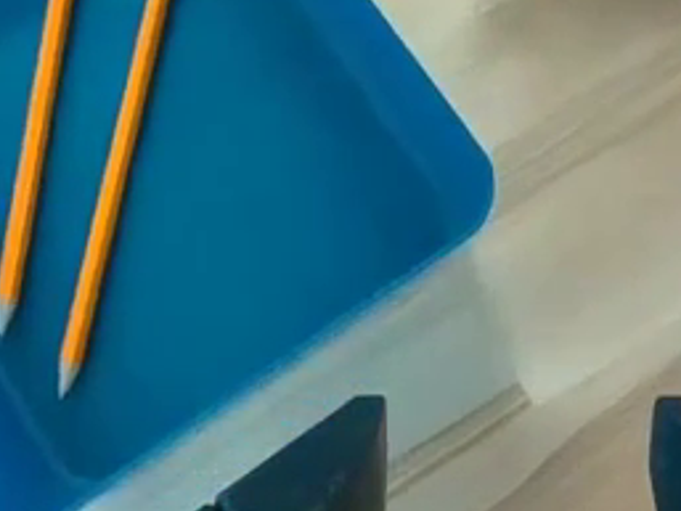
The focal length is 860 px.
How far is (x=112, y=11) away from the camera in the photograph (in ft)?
1.113

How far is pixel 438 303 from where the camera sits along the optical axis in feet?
1.003

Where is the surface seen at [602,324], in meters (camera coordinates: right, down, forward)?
(0.093, 0.024, 0.296)

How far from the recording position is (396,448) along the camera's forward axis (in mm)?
299

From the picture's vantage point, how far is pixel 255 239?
1.043 feet

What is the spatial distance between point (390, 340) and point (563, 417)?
2.62 inches

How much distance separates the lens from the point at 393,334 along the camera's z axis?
0.306 metres

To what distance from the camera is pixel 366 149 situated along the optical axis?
317 mm

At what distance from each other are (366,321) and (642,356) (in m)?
0.099

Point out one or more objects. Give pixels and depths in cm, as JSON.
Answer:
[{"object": "blue bin", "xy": [292, 152], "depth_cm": 32.1}]

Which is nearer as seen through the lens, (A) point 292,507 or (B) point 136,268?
(A) point 292,507

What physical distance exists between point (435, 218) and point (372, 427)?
0.219 meters

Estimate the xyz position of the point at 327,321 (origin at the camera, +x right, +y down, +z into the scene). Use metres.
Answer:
(-0.004, 0.024, 0.309)

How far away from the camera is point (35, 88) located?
333 millimetres

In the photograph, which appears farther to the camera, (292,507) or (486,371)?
(486,371)

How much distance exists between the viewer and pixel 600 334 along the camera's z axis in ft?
0.968

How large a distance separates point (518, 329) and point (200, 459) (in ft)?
0.397

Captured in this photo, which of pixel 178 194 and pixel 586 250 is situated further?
pixel 178 194
